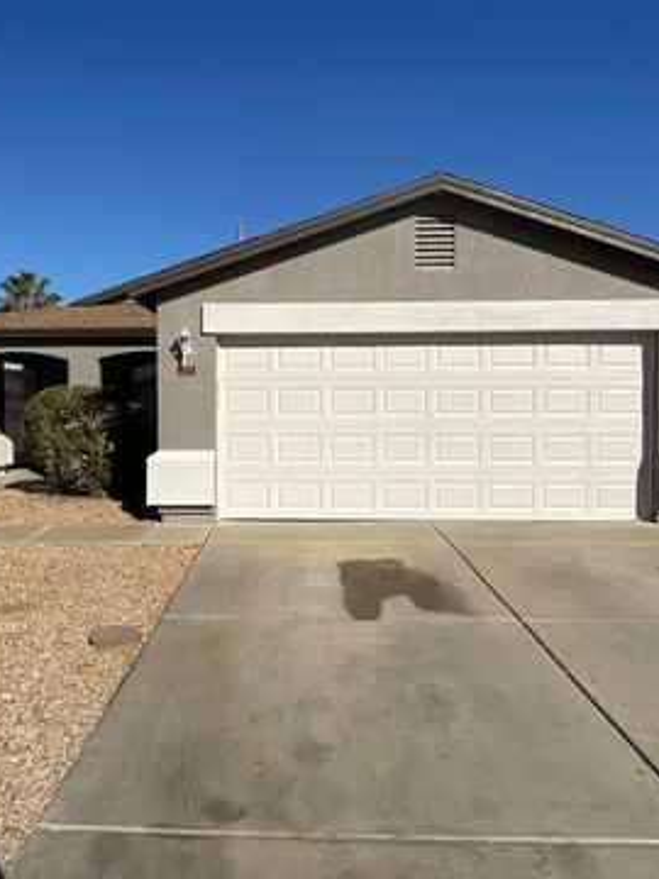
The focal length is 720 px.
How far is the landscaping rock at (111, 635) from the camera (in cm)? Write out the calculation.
Edges: (87, 639), (141, 633)
True size ~ 39.3 cm
Size in pixels = sqrt((141 - 87)**2 + (639 - 633)**2) = 54 px
Distance from the camera = focal length * true size / size in pixels = 720 * 39.3 / 54 = 524.0 cm
